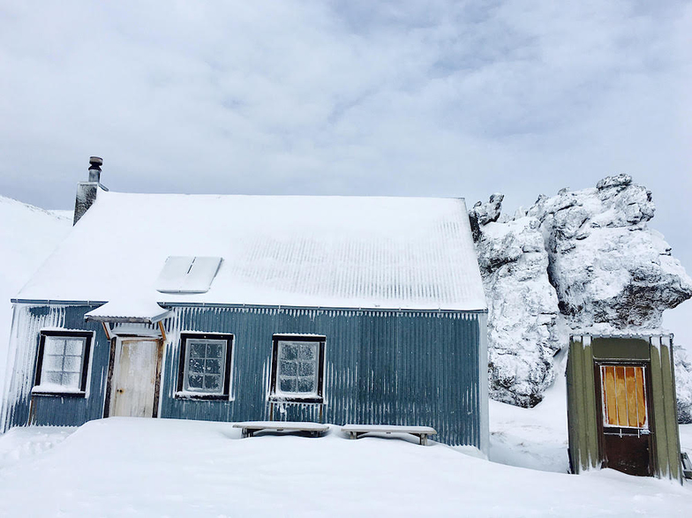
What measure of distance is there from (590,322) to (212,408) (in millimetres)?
17274

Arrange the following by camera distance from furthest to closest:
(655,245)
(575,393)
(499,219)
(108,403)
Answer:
(499,219) > (655,245) > (108,403) > (575,393)

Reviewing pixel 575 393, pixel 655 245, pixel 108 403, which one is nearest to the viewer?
pixel 575 393

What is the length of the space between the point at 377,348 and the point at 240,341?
3392mm

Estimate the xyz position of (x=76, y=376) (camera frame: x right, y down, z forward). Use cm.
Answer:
(-681, 296, 1318)

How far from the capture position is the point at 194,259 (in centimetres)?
1437

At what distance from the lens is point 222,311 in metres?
13.1

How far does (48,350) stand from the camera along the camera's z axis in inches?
524

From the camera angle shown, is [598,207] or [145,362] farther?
[598,207]

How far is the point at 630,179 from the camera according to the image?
2461 cm

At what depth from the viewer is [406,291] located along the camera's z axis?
13.1m

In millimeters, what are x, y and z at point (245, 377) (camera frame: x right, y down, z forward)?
(-2456, 2900, 12805)

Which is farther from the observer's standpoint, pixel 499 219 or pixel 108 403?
pixel 499 219

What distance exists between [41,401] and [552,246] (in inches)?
864

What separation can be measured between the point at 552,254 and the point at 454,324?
1473 centimetres

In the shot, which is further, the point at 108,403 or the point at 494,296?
the point at 494,296

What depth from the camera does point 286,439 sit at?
10836mm

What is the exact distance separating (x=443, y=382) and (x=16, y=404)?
1065 cm

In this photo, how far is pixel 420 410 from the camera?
12.3m

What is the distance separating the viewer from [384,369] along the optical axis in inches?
496

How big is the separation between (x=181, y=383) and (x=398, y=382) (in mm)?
5342

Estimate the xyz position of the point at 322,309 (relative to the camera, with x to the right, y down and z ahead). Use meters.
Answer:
(-0.58, 1.24, 12.87)

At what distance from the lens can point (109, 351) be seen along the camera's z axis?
13.2m
